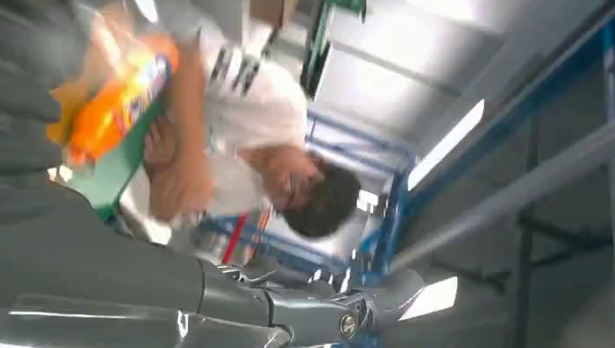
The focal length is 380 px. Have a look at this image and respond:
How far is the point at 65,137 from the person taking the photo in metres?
0.591

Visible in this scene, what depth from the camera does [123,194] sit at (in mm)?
929

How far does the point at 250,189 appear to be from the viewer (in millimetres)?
1098

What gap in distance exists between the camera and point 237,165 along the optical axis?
1.084m

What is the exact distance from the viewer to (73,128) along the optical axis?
59.3cm

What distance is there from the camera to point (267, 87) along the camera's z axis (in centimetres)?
95.6

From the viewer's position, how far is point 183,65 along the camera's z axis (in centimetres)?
83.3

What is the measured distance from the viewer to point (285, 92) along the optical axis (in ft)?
3.209

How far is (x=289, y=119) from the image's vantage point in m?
1.014
